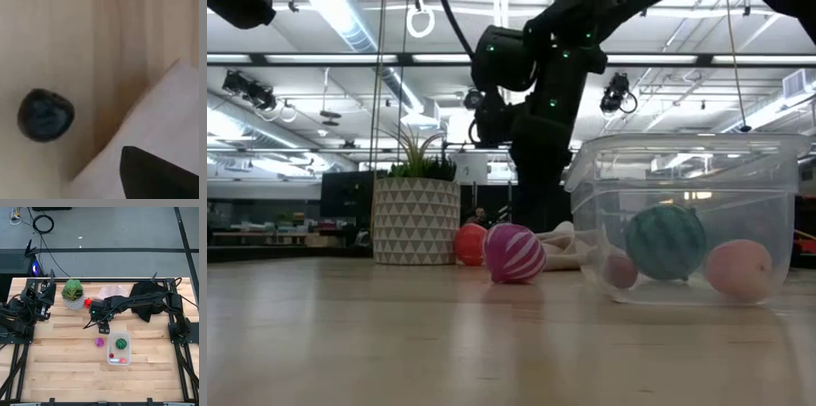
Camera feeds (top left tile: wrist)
<question>How much distance separates the camera from the beige cloth seen at (180, 152)?</question>
<answer>159 mm</answer>
<question>What depth does the camera see point (57, 160) at?</question>
<answer>165 mm</answer>
<question>Camera distance of point (110, 180)?</question>
<answer>151 mm</answer>
<question>i need the depth for point (60, 161)</question>
<answer>166 mm</answer>
<question>Does point (55, 10) fall at a range of less than 300 mm from the camera?</question>
<answer>yes</answer>
<question>Now find how far point (107, 23) is from point (55, 10).</question>
<answer>26 mm</answer>
